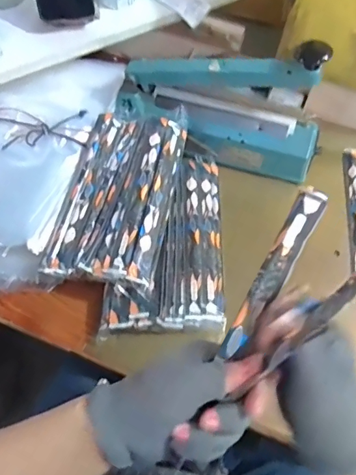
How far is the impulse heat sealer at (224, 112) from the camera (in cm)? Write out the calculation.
Opposite edges: (116, 100), (306, 100)
Real span ≈ 26.9 cm
Span in the image = 306 - 116 = 190 px
Focal length ≈ 430 px
Depth = focal length * real span / span in the image = 430 * 26.9 / 190 = 60.9 cm
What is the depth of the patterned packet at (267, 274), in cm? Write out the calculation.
Opposite edges: (317, 190), (229, 358)
Real span ≈ 13.5 cm
Span in the image = sqrt((317 - 229)^2 + (358 - 190)^2) = 190 px
Depth = focal length * real span / span in the image = 430 * 13.5 / 190 = 30.6 cm
